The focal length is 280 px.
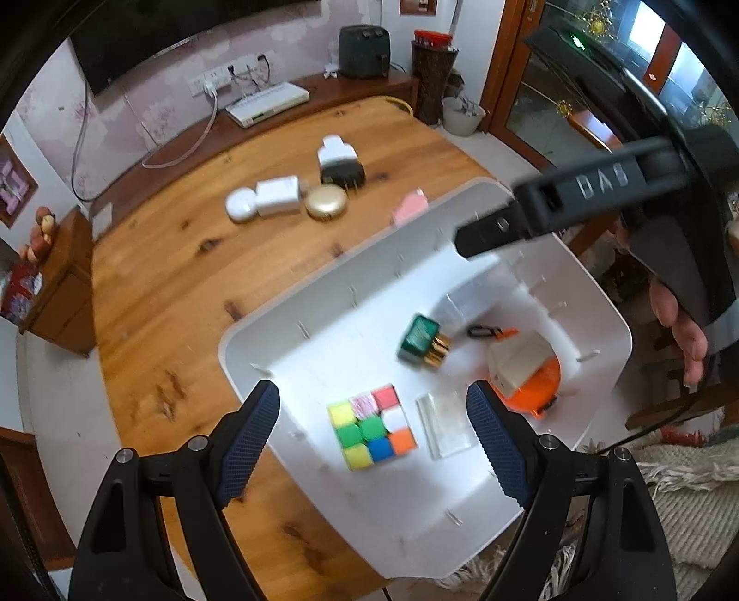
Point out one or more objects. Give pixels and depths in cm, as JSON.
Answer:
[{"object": "multicoloured puzzle cube", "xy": [372, 428], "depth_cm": 19.7}, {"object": "white bin", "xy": [347, 301], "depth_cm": 27.3}]

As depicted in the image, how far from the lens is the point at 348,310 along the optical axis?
28.6cm

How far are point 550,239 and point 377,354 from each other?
21.2cm

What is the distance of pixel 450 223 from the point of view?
0.290 m

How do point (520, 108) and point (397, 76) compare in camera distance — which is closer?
point (397, 76)

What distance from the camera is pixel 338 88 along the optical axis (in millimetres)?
1011

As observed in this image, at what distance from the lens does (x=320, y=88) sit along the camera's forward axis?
1.012 metres

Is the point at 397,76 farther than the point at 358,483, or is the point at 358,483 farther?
the point at 397,76

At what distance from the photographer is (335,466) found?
0.230 m

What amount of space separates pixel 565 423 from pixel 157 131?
1608mm

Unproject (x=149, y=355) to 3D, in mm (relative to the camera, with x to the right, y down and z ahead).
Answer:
(-268, 55, 263)

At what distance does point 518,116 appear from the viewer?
4.033 ft

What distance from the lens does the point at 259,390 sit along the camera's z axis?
3.98 inches

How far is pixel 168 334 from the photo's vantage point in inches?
10.82

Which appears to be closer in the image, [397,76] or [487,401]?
[487,401]

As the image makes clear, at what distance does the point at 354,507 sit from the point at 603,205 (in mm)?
264

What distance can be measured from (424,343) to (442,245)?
0.134 meters

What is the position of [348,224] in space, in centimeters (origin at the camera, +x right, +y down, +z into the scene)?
(-2.7, -10.3, 33.5)
